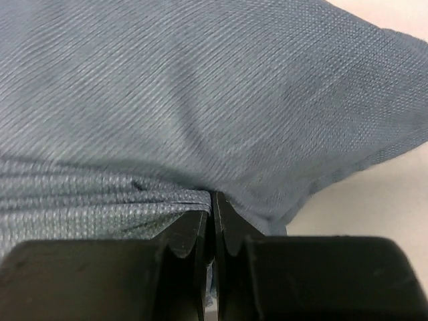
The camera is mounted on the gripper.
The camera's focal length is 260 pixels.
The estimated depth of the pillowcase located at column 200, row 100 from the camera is 13.6cm.
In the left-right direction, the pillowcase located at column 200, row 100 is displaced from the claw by 0.2cm left.
